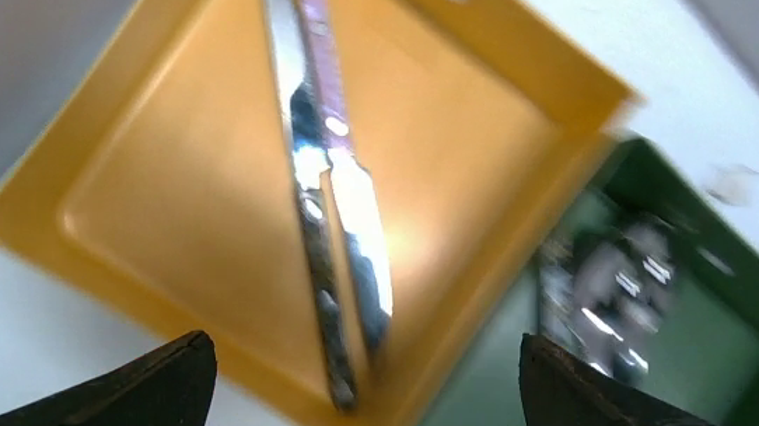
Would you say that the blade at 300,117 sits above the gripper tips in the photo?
yes
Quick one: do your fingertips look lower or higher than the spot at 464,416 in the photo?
higher
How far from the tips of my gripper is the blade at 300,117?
roughly 6.0 inches
